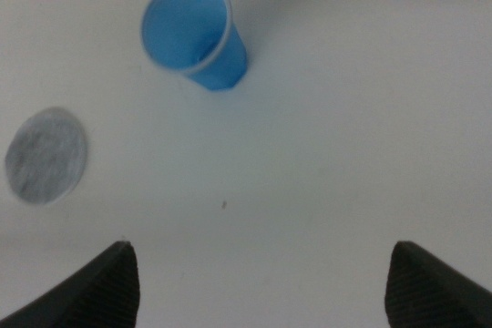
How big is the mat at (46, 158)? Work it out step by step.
Real span ≈ 9.9 cm
Endpoints: (25, 201), (70, 112)
Apparent span = √((70 − 25)² + (201 − 112)²) = 100 px
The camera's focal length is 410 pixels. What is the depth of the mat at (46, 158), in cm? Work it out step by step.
Distance = focal length × real span ÷ apparent span = 410 × 9.9 ÷ 100 = 40.6 cm
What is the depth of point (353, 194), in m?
0.313
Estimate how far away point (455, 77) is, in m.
0.304
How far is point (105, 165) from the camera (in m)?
0.389
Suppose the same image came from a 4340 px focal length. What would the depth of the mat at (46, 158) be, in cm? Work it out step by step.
Distance = focal length × real span ÷ apparent span = 4340 × 9.9 ÷ 100 = 429.7 cm
